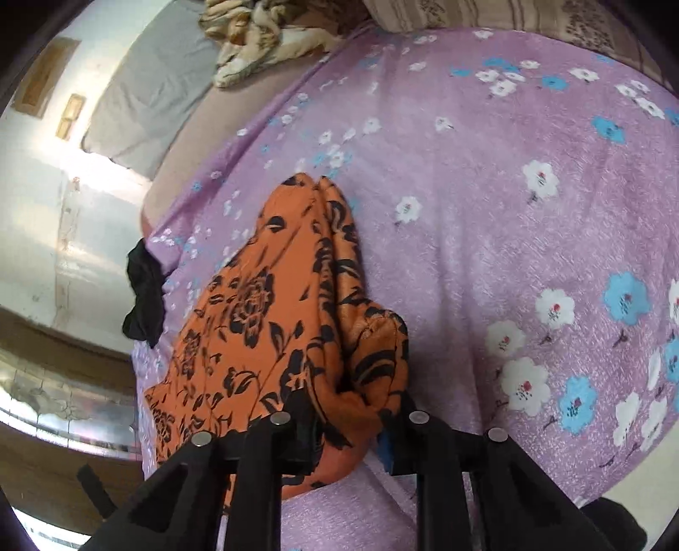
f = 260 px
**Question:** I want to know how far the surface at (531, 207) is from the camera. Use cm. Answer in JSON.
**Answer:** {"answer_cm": 10.8}

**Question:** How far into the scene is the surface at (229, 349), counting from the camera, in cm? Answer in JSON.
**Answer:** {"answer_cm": 23.0}

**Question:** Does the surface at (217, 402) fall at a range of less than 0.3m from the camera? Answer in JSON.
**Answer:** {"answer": true}

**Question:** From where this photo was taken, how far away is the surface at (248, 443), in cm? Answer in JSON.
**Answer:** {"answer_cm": 6.6}

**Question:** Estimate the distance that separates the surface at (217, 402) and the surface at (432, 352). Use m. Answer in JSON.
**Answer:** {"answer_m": 0.206}

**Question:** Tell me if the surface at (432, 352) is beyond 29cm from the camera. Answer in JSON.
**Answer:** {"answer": false}

